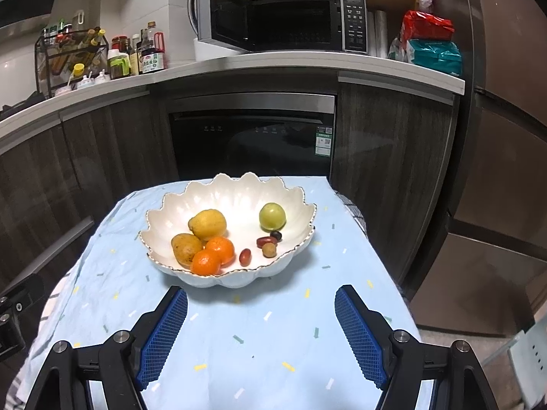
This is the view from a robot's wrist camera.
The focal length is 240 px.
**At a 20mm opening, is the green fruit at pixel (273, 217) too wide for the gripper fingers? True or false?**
true

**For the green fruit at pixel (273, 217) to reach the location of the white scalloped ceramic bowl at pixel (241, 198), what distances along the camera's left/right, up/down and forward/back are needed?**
left by 60mm, then up by 41mm, then forward by 74mm

